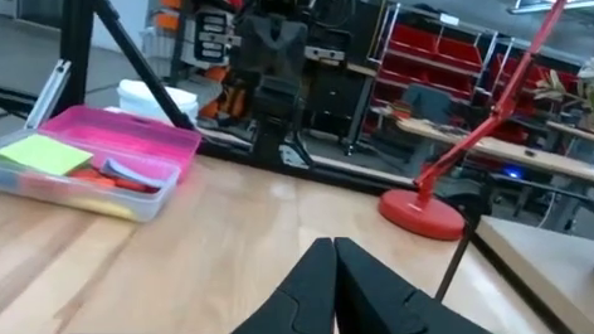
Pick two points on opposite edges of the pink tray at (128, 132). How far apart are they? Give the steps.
Real span: about 22.0 cm
Edge pixels: (63, 113), (193, 156)
Span in the image = sqrt((193 - 63)^2 + (156 - 113)^2) = 137 px
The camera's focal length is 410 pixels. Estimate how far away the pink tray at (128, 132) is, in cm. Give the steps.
Distance from the camera = focal length * real span / span in the image = 410 * 22.0 / 137 = 65.8 cm
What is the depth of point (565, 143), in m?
3.64
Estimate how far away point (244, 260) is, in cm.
44.8
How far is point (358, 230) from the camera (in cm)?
60.3
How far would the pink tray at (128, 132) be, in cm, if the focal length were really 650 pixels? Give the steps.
Distance from the camera = focal length * real span / span in the image = 650 * 22.0 / 137 = 104.4 cm
